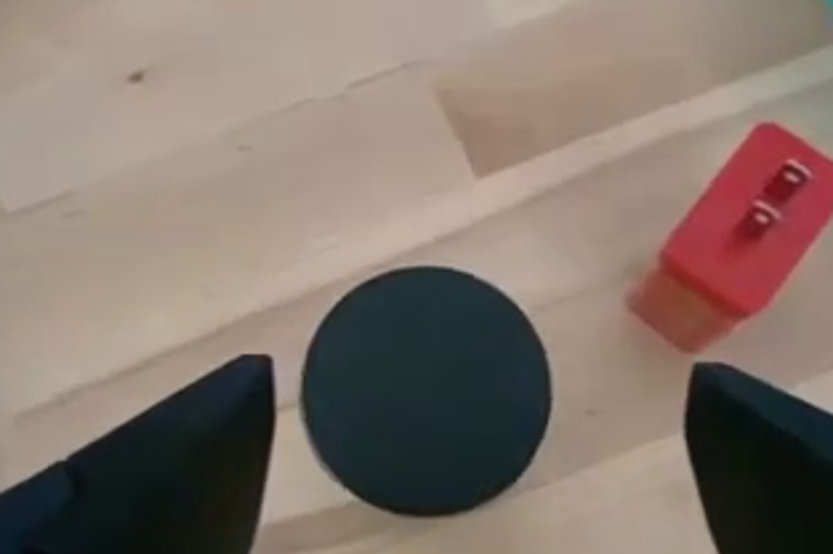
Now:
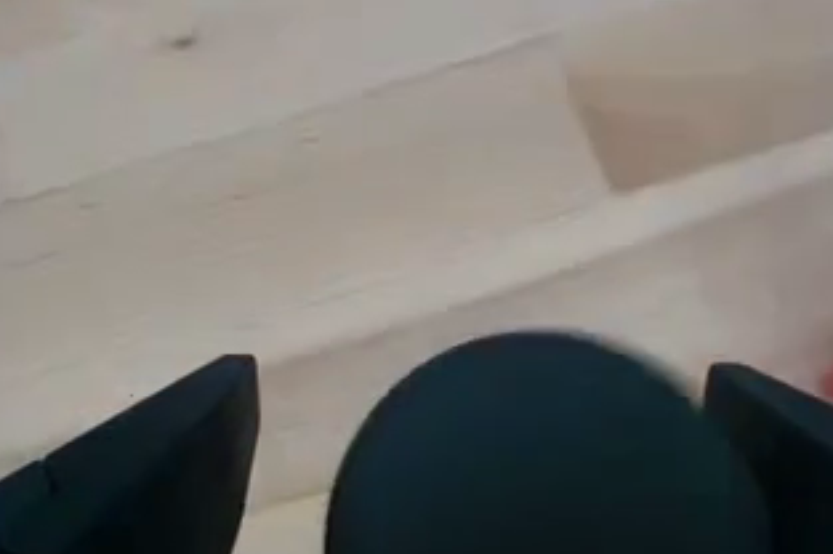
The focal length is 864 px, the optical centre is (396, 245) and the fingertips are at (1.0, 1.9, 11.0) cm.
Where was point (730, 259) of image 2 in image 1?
[561, 219]
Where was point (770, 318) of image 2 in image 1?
[591, 259]
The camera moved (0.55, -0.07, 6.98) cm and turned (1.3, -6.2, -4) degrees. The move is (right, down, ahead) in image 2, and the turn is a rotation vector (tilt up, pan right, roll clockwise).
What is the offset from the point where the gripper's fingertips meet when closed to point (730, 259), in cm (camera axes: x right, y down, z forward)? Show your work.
Match in image 1: (561, 219)
Lens distortion: small
With the camera's turn undone = (561, 219) rotated by (-1.3, 6.2, 4) degrees = (661, 253)
Disparity in x = 661 - 730 = -69 px
Pixels from centre = 661 - 396 = 265 px
Depth = (focal length * move right - pixels from centre * move ahead) / disparity = (864 * 0.55 - 265 * 6.98) / (-69) = (475.2 - 1849.7) / (-69) = -1374.5 / (-69) = 19.9 cm
Right of the camera = (x - centre x) * depth / focal length = (730 - 396) * 19.9 / 864 = 7.7 cm
Down from the camera = (y - centre y) * depth / focal length = (259 - 245) * 19.9 / 864 = 0.3 cm
Offset = (right, down, depth) - fingertips = (7.7, 0.3, 19.9) - (1.0, 1.9, 11.0) = (6.7, -1.6, 8.9) cm
Between the fingers? no
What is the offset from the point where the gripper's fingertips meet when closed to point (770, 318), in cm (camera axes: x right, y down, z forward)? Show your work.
Match in image 1: (591, 259)
Lens distortion: small
With the camera's turn undone = (591, 259) rotated by (-1.3, 6.2, 4) degrees = (690, 297)
Disparity in x = 690 - 770 = -80 px
Pixels from centre = 690 - 396 = 294 px
Depth = (focal length * move right - pixels from centre * move ahead) / disparity = (864 * 0.55 - 294 * 6.98) / (-80) = (475.2 - 2052.12) / (-80) = -1576.92 / (-80) = 19.7 cm
Right of the camera = (x - centre x) * depth / focal length = (770 - 396) * 19.7 / 864 = 8.5 cm
Down from the camera = (y - centre y) * depth / focal length = (318 - 245) * 19.7 / 864 = 1.7 cm
Offset = (right, down, depth) - fingertips = (8.5, 1.7, 19.7) - (1.0, 1.9, 11.0) = (7.5, -0.2, 8.7) cm
Between the fingers? no
